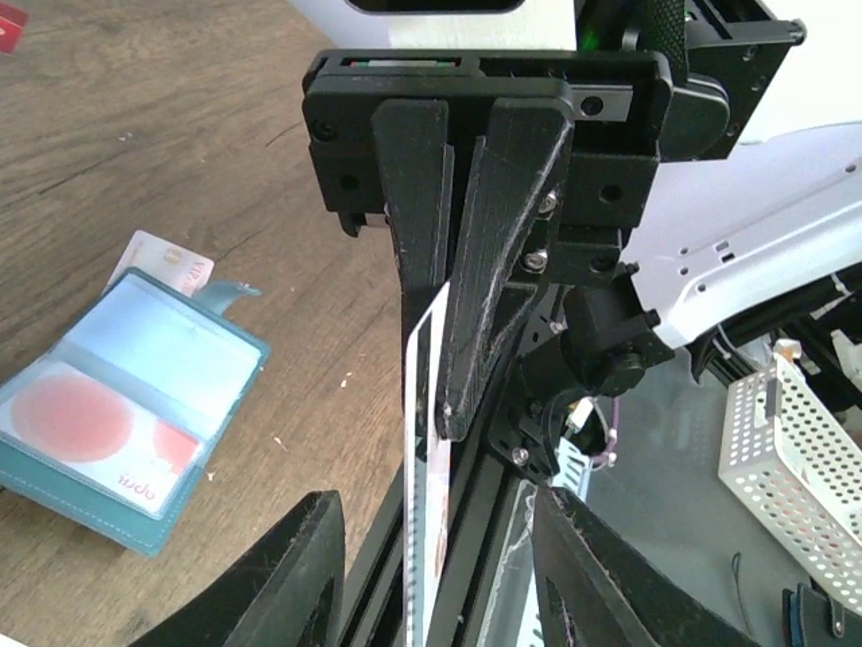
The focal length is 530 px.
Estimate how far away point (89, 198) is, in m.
0.351
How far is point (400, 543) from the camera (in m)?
0.361
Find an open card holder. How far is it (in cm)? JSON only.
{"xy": [81, 510], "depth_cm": 23.9}
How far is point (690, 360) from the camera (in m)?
0.763
